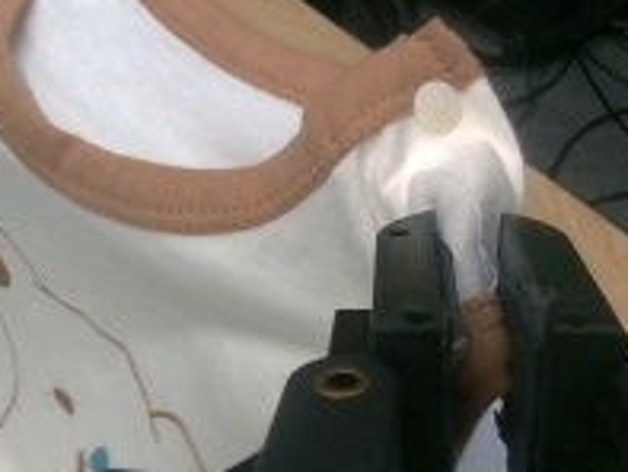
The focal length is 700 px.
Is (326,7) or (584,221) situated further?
(326,7)

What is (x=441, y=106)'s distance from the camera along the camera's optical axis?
0.347 ft

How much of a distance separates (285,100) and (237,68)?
1.6cm

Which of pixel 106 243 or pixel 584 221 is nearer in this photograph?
pixel 106 243

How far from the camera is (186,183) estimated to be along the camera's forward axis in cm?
13.6

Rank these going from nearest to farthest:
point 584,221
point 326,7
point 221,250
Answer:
point 221,250, point 584,221, point 326,7

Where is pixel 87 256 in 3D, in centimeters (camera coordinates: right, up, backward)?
(-5.2, -0.5, -16.9)

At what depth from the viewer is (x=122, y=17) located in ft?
0.539

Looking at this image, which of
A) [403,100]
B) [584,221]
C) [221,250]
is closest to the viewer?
[403,100]

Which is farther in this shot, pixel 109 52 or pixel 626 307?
pixel 626 307

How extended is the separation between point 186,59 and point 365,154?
0.062 metres

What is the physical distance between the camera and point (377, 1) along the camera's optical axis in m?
1.519

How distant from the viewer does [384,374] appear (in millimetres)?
70

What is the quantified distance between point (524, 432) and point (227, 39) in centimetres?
10.7

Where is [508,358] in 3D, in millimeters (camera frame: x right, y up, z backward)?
(25, -16, -86)

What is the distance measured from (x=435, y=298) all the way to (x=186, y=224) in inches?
2.68

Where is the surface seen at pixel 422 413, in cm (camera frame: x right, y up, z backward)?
(1.2, -1.9, -7.5)

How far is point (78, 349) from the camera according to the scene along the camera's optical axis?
19.9 centimetres

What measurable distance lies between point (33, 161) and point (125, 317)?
42 millimetres

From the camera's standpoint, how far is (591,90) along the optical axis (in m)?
1.621

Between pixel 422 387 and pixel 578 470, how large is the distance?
20mm

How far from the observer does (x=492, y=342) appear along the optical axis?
0.288ft

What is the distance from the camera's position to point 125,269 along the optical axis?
16.1 centimetres
